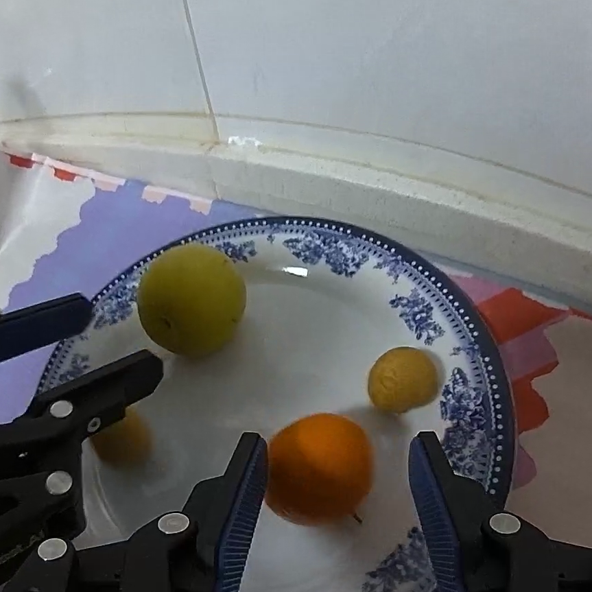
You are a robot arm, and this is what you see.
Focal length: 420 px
<question>Which way should a wrist camera swing, right or left, to re-center its view from the small brownish-yellow fruit seen at [402, 382] to the yellow-green fruit seen at [193, 295]?
[1] left
[2] right</question>
<answer>[1]</answer>
<question>Seen from the camera, does reaching the small brownish-yellow fruit seen at [402, 382] from its left put the hand between the yellow-green fruit seen at [193, 295] and the small brownish-yellow fruit seen at [402, 382]?
[1] yes
[2] no</question>
<answer>[1]</answer>
